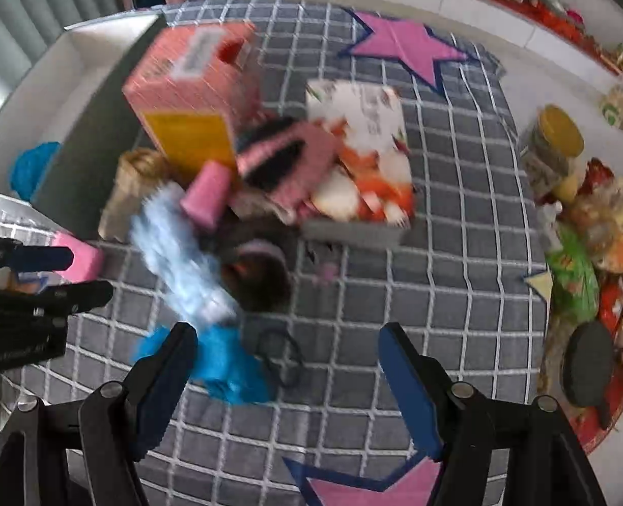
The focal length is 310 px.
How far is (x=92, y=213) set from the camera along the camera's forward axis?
0.900ft

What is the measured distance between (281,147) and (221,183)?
0.203ft

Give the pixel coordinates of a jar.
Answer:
(554, 151)

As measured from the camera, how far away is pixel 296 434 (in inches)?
9.52

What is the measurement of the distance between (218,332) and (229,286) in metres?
0.036

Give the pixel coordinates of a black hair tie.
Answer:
(279, 355)

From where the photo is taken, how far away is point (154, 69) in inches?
6.53

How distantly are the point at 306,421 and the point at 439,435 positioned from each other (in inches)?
8.32

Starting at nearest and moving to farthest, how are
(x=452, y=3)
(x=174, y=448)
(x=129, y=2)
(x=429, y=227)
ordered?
1. (x=174, y=448)
2. (x=429, y=227)
3. (x=129, y=2)
4. (x=452, y=3)

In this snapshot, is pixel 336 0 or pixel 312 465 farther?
pixel 336 0

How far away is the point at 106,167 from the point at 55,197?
3.05 inches

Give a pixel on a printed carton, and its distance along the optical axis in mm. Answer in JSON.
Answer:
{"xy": [361, 151], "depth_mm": 248}

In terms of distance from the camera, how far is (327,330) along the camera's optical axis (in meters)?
0.270

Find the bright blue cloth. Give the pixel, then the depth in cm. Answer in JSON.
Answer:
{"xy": [228, 370], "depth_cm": 21.1}

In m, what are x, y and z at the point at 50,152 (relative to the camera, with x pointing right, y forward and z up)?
(-0.312, 0.265, 0.120)

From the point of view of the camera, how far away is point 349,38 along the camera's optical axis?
377 millimetres

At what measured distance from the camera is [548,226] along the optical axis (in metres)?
0.363

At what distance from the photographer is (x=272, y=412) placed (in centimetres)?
24.8

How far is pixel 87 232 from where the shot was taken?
0.276 metres

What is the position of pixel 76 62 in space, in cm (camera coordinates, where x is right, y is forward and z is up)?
(-37.1, 32.5, 30.6)

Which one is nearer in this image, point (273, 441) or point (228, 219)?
point (273, 441)
